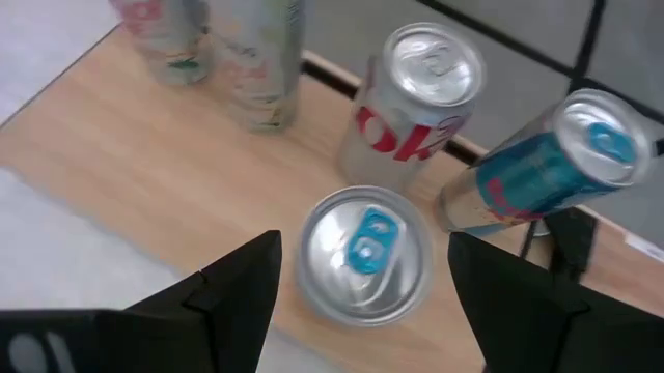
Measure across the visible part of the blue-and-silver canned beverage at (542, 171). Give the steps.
Actual size ≈ 5.0 cm
Endpoints: (526, 125), (556, 210)
Size in pixels = √((556 − 526)² + (210 − 125)²) = 90 px
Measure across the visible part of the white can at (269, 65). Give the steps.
Actual size ≈ 5.1 cm
Endpoints: (219, 65), (299, 65)
Size in pixels = 299 − 219 = 80 px
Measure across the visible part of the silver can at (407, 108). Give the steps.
Actual size ≈ 6.1 cm
Endpoints: (359, 91), (460, 127)
Size in pixels = √((460 − 359)² + (127 − 91)²) = 107 px
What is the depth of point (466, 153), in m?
0.334
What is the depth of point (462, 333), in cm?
25.0
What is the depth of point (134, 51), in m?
0.296
